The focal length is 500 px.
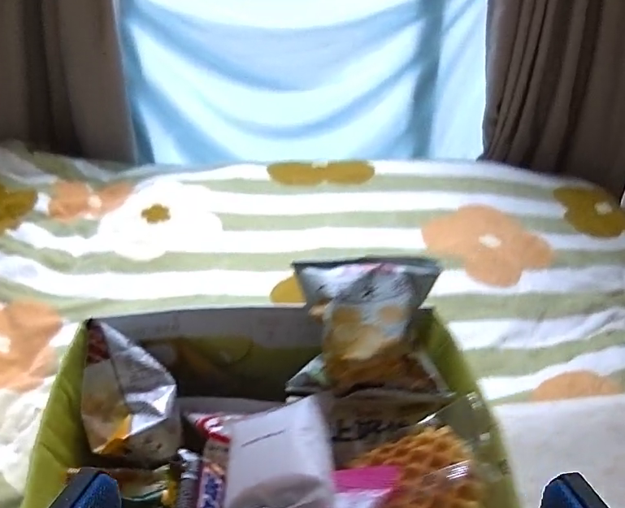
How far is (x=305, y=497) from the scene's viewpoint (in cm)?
25.5

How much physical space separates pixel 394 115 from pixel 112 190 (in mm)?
877

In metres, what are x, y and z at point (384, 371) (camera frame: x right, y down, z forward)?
(0.049, 0.080, 0.337)

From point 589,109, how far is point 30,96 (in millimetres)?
1700

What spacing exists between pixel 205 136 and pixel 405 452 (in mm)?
1425

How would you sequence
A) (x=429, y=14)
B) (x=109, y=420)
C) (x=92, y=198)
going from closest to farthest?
(x=109, y=420) → (x=92, y=198) → (x=429, y=14)

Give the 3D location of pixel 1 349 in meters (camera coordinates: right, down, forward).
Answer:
(-0.537, 0.143, 0.733)

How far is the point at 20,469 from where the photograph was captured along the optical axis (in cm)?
56.4

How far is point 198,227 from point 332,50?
0.730m

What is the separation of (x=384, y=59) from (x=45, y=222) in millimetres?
1056

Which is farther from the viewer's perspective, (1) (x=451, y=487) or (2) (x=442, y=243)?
(2) (x=442, y=243)

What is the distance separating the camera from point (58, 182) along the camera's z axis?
1232 millimetres

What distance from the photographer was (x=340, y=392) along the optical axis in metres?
0.340

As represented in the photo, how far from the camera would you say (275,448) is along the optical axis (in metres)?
0.287

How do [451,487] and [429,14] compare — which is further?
[429,14]

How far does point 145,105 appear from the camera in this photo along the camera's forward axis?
1.498m

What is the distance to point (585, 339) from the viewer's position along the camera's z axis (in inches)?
31.79

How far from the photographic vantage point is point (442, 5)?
135.2 cm

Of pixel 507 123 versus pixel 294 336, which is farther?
pixel 507 123

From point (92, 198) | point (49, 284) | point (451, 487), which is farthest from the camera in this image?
point (92, 198)

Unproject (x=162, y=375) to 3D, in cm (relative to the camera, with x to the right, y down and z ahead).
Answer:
(-11.8, 9.2, 37.3)

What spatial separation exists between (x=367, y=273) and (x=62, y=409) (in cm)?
25.5

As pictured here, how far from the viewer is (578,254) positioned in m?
1.026
